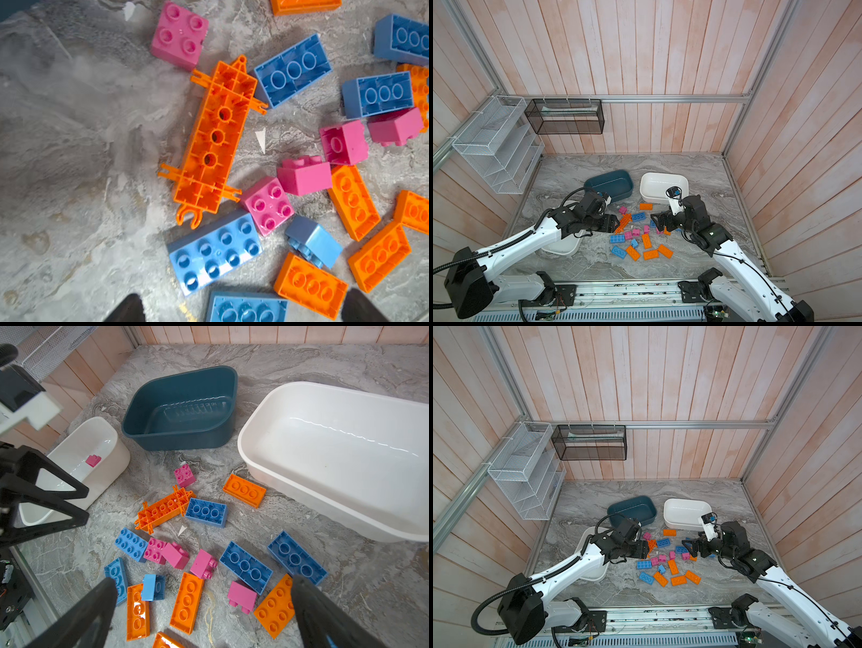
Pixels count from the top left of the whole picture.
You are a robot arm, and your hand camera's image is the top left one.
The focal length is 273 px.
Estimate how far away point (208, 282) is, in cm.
19.4
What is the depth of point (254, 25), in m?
0.23
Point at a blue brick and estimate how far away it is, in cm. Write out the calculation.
Position in the image: (292, 70)
Endpoints: (280, 53), (301, 90)
Size in pixels = √((301 − 280)² + (90 − 53)²) = 43 px
Physical size ≈ 3.3 cm
Depth = focal length × physical size / size in pixels = 273 × 3.3 / 43 = 21.0 cm
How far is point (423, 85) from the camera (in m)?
0.28
